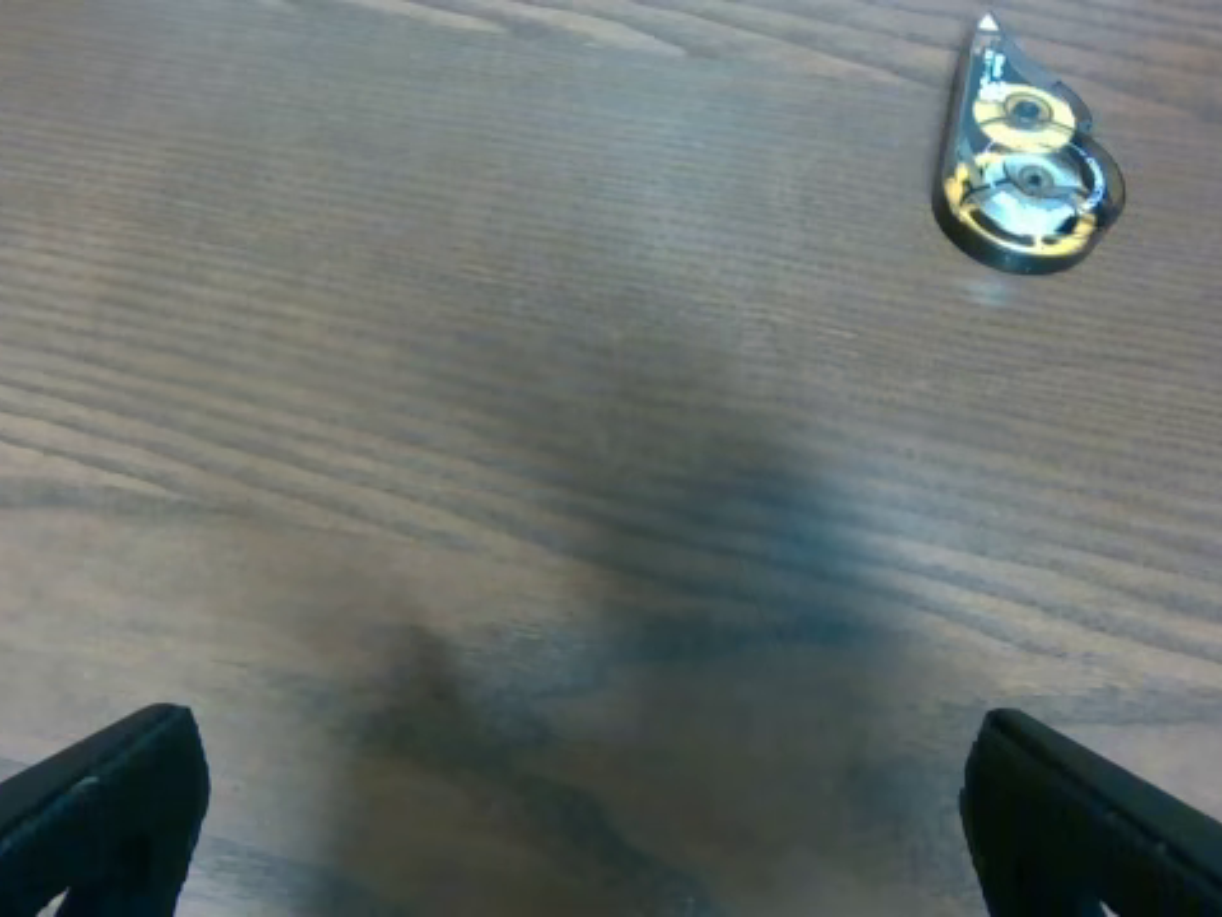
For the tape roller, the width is 5.7cm.
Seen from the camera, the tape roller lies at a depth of 22.5cm.
